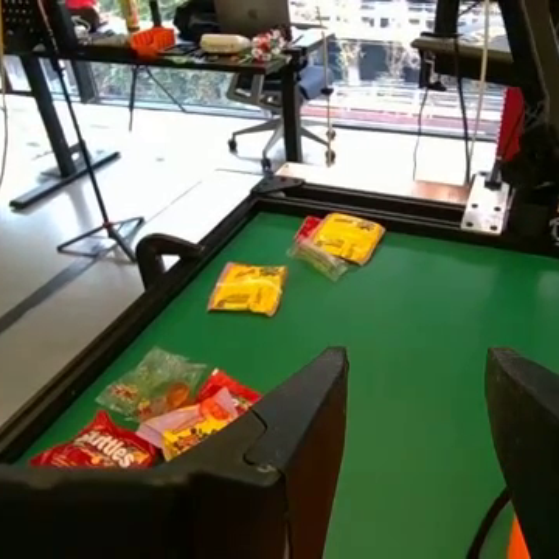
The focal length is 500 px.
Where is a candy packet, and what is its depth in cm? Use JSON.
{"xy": [156, 387], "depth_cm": 42.1}
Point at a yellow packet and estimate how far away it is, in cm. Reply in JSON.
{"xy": [348, 235], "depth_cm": 62.5}
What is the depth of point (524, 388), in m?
0.08
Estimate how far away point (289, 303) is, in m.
0.53
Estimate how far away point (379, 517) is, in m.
0.34
